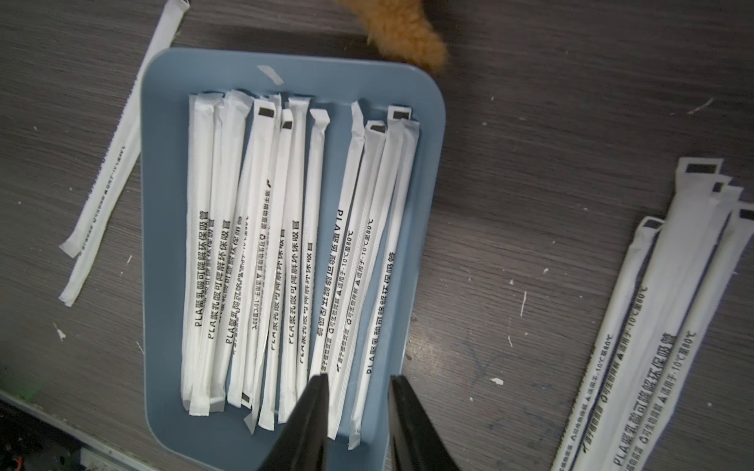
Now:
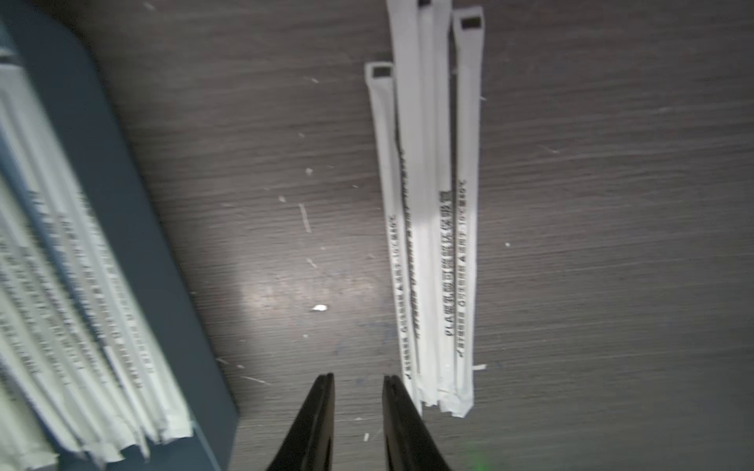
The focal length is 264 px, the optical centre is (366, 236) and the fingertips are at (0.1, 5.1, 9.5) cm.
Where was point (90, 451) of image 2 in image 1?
[251, 409]
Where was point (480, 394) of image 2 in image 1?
out of view
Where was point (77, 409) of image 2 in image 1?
[263, 373]
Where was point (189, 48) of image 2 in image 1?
[497, 156]
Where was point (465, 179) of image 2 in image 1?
[695, 332]
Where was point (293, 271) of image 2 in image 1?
[490, 341]
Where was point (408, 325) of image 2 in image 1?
[578, 435]
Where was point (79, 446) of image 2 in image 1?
[243, 402]
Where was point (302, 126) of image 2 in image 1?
[557, 236]
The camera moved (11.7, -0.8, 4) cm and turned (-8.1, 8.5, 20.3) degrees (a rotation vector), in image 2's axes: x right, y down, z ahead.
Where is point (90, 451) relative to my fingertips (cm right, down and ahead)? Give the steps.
In image 1: (251, 409)
Lens distortion: small
With the camera's turn undone = (251, 409) rotated by (8.1, -8.5, -20.3) degrees = (276, 402)
Parallax in x = 276 - 90 = 186 px
Pixels from centre = 276 - 366 = -90 px
Depth = (focal length * move right - pixels from centre * move ahead) / parallax = (264 * 11.7 - (-90) * 4) / 186 = (3088.8 - (-360)) / 186 = 3448.8 / 186 = 18.5 cm
Right of the camera: about -19.4 cm
Down from the camera: about 14.1 cm
Offset = (right, down, depth) - fingertips = (-19.4, 14.1, 18.5) - (0.1, 5.1, 9.5) = (-19.5, 9.0, 9.0) cm
Between the fingers? no
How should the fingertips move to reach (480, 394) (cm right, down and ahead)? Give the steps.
In image 1: out of view, so can't triangulate
Estimated depth: about 19.4 cm
Right of the camera: about 8.4 cm
Down from the camera: about 10.9 cm
Offset = (right, down, depth) - fingertips = (8.4, 10.9, 19.4) - (0.1, 5.1, 9.5) = (8.3, 5.8, 9.9) cm
Between the fingers? no
